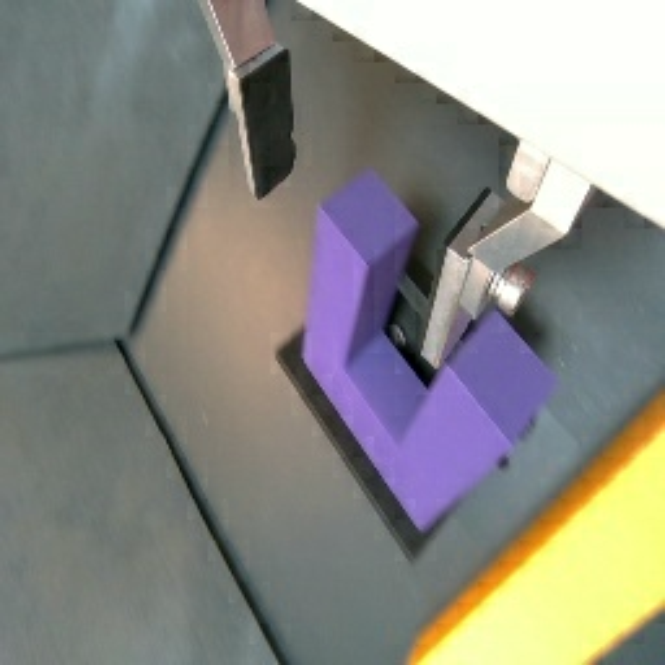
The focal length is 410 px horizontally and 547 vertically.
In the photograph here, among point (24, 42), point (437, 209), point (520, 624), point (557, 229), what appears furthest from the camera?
point (24, 42)

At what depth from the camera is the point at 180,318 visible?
0.348 m

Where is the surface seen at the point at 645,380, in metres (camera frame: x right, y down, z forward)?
(0.150, 0.017, 0.188)

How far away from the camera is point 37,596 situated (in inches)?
12.10

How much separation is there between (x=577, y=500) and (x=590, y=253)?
3.49 inches

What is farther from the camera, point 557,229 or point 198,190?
point 198,190

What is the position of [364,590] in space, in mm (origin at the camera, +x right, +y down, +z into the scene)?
(27, 130, 269)

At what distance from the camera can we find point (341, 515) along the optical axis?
275 mm

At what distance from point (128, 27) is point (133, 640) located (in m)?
0.334

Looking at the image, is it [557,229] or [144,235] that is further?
[144,235]

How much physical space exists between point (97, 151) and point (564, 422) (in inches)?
13.65

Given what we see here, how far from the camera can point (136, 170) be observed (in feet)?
1.046

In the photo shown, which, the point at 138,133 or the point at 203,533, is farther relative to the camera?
the point at 203,533

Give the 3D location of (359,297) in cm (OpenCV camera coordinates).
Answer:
(1.4, -1.1, 16.9)

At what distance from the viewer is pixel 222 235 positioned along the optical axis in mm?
319

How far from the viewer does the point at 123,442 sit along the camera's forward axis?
35.4 cm

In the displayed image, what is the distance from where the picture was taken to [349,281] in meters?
0.170

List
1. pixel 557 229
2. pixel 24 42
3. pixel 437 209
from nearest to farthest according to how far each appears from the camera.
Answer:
pixel 557 229, pixel 437 209, pixel 24 42

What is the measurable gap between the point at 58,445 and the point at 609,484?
0.397 m

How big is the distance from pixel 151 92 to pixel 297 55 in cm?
11.2

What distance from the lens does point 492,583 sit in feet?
0.670

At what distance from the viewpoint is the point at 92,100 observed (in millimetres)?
298

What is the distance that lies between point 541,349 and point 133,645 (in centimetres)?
31.8
